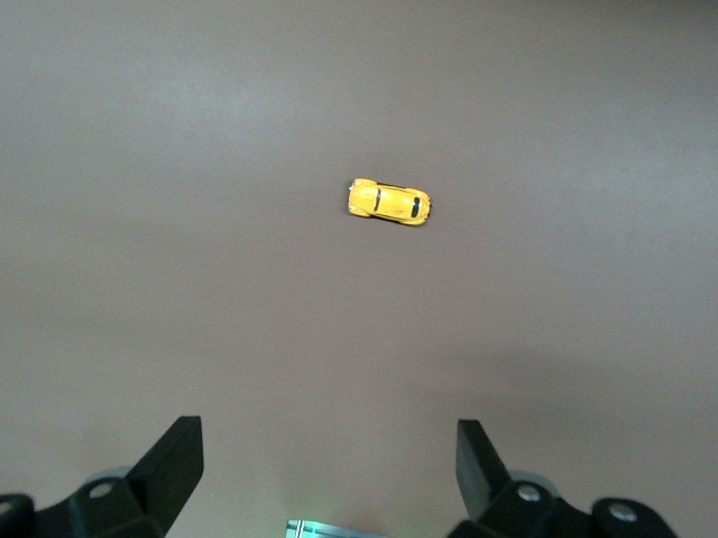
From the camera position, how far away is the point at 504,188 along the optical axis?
0.578m

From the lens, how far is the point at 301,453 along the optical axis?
2.130 feet

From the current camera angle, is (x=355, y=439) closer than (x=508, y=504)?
No

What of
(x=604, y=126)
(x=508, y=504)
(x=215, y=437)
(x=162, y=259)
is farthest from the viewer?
(x=215, y=437)

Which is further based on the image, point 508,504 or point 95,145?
point 95,145

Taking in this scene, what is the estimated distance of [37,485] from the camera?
0.676 m

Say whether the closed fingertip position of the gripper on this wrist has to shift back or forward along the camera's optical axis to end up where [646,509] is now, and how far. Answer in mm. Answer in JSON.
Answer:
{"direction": "back", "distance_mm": 66}

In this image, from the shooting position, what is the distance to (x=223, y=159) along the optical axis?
1.927 feet

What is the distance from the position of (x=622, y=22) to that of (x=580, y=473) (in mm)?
618

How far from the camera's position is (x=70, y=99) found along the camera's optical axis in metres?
0.583

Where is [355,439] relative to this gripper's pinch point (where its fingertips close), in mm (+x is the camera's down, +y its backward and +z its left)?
(191, -478, -1)

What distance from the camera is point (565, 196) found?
575mm

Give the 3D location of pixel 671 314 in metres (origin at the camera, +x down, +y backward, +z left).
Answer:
(0.060, -0.592, -0.427)

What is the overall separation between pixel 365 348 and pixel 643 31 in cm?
54.5

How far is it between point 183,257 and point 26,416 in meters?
0.360

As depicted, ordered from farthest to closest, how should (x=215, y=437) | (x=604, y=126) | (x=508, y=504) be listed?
(x=215, y=437)
(x=604, y=126)
(x=508, y=504)

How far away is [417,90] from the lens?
0.563m

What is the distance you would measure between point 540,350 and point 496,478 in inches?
21.35

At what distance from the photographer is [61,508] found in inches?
4.09

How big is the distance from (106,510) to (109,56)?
0.646 meters

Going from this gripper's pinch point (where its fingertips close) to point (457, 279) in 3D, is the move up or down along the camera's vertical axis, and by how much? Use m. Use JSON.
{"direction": "up", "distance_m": 0.047}

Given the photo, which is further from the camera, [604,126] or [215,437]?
[215,437]

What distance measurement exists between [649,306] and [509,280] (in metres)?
0.195

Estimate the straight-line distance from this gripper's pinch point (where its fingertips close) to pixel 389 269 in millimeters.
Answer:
445

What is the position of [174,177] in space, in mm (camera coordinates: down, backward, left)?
(-128, -594, 257)

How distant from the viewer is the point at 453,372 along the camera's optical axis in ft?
2.032

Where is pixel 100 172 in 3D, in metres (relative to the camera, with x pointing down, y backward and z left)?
(-0.137, -0.597, 0.362)
